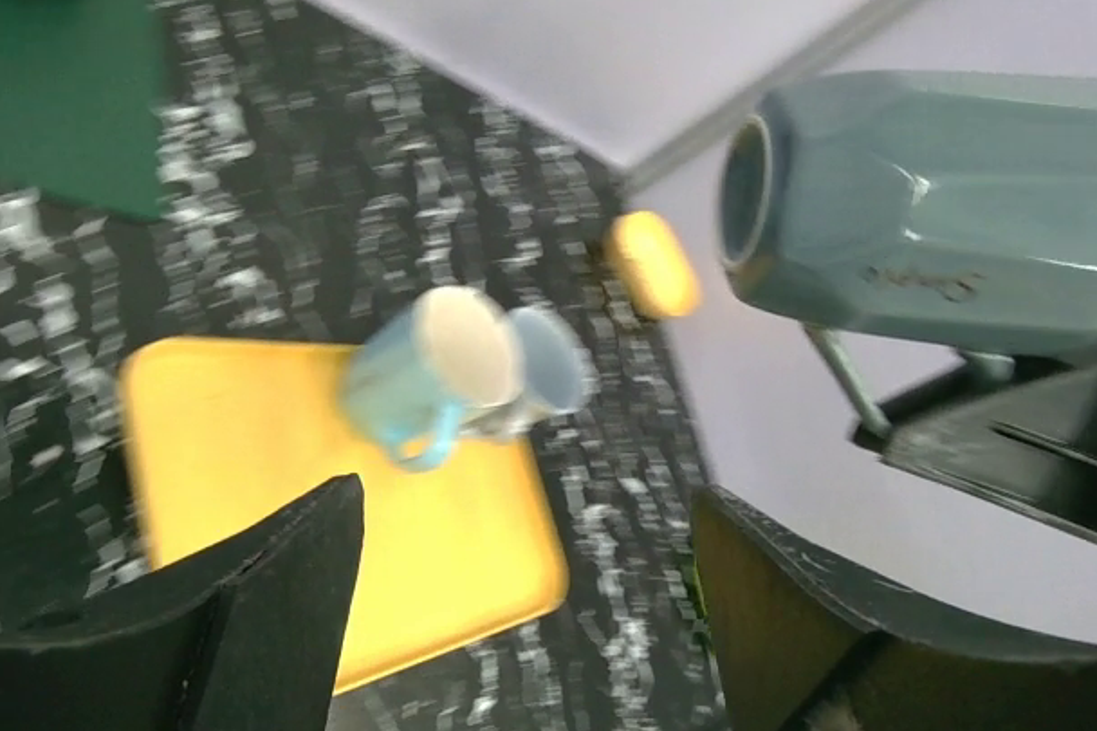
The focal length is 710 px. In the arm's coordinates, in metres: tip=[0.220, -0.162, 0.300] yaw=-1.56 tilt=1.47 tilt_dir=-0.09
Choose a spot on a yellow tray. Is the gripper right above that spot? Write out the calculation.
Yellow tray: pixel (235, 428)
Going straight down, the gripper lands at: (87, 681)
Gap right in the image ≈ 0.034 m
Gap up in the image ≈ 0.151 m
Image right, in the arm's axes = (cos(yaw), sin(yaw)) = (cos(-1.56), sin(-1.56)) = (0.011, -1.000)
Image up, in the arm's axes = (-sin(yaw), cos(yaw)) = (1.000, 0.011)
Move = gap right · image right + gap up · image up = 0.034 · (0.011, -1.000) + 0.151 · (1.000, 0.011) = (0.151, -0.032) m
New position = tip + move = (0.220, -0.162) + (0.151, -0.032) = (0.371, -0.194) m
Distance to move = √(0.151² + (-0.032)²) = 0.154 m
Lined up (within 0.02 m)? 0.154 ≥ 0.02, so no
